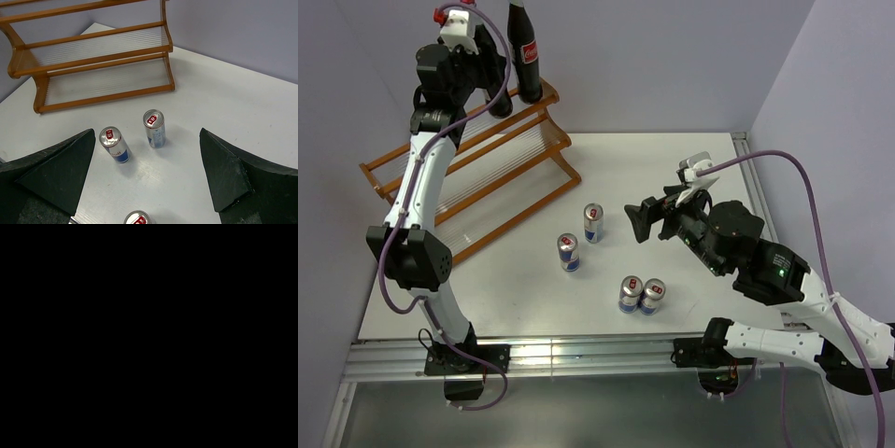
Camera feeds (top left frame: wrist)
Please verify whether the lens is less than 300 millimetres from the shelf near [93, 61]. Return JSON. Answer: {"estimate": false}
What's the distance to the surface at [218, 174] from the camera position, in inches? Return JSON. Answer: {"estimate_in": 4.1}
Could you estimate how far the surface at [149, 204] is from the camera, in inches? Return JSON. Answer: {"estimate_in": 18.3}
